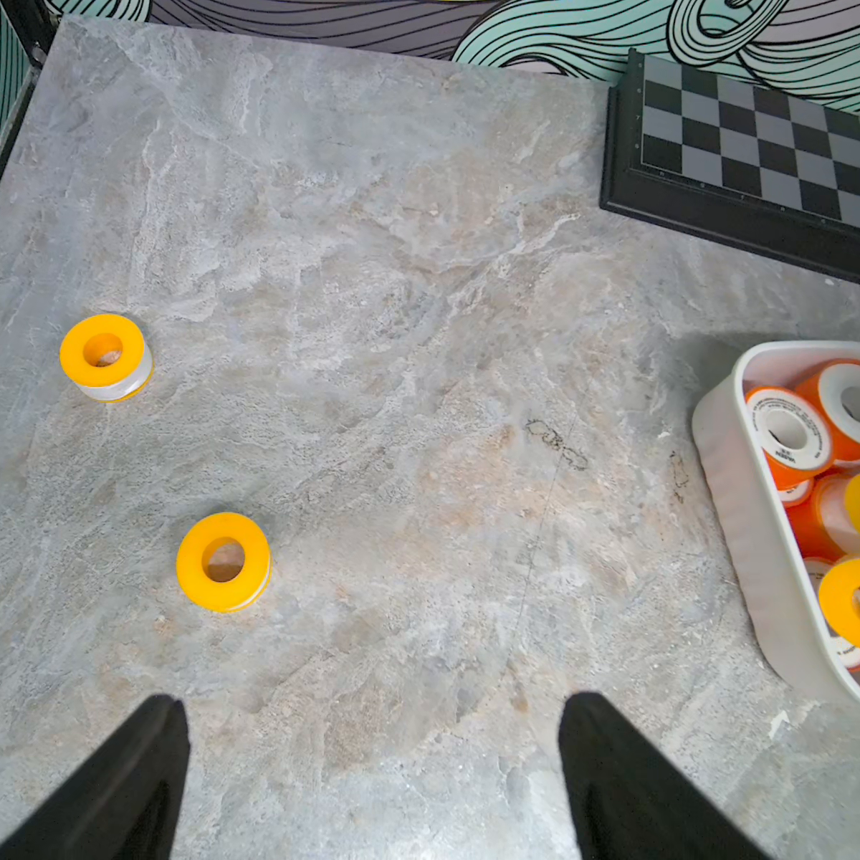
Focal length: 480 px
**If I crop the image to keep only what lies left of the gripper, will the yellow sealing tape spool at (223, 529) still be in the crop? Format: JSON**
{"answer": "yes"}

**Suppose a hand presses on the camera-view left side of the yellow sealing tape spool and shoves it sideways; will the yellow sealing tape spool go away from the gripper or toward the gripper? Format: JSON**
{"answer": "toward the gripper"}

**Which way should the white storage box at (782, 607) be pushed to move it toward the nearest side edge of the photo, left or right? Format: JSON**
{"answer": "right"}

**With the camera held level facing south, which way from centre lies the white storage box at (782, 607), west or east? Format: JSON**
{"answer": "west"}

